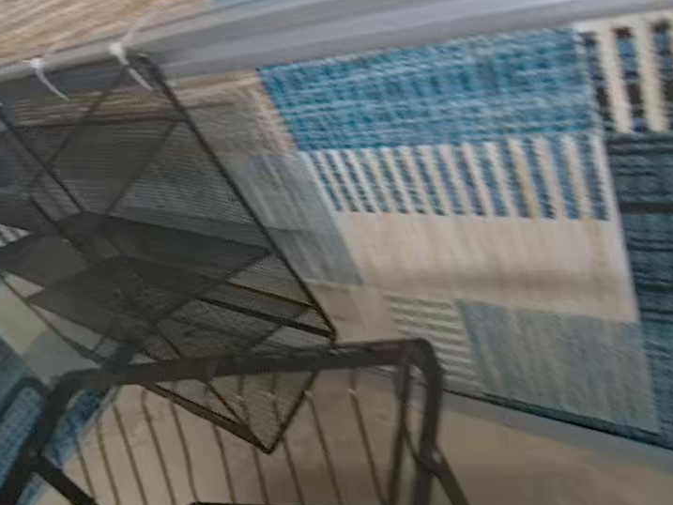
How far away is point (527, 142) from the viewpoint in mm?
403

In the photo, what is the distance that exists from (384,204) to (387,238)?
37 mm

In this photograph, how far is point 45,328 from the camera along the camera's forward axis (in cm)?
78.9

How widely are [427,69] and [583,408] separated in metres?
0.298

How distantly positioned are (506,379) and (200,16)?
1.246 ft

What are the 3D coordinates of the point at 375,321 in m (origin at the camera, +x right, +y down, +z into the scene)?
(0.030, 0.061, 0.617)

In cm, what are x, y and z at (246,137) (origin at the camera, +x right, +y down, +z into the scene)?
(-7.9, -8.9, 52.1)

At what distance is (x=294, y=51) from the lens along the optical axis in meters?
0.328

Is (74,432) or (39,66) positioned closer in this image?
(39,66)

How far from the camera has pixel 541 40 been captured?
1.158 ft

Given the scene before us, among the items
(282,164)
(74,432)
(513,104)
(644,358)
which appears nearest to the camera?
(513,104)

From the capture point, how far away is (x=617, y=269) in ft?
1.439

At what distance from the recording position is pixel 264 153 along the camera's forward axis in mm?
528

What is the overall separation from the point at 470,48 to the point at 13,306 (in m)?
0.643

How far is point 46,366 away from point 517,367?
58.7 centimetres

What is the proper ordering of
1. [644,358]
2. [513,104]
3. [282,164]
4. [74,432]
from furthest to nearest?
[74,432]
[282,164]
[644,358]
[513,104]

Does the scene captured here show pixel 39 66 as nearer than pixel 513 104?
No

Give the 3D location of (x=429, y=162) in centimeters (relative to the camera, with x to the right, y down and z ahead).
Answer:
(5.7, -5.7, 45.0)

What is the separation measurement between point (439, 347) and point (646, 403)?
15.6 centimetres

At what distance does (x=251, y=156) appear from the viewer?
0.537m

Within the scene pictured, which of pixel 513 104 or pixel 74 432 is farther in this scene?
pixel 74 432

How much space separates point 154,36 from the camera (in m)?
0.385

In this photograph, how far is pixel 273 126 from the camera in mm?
496
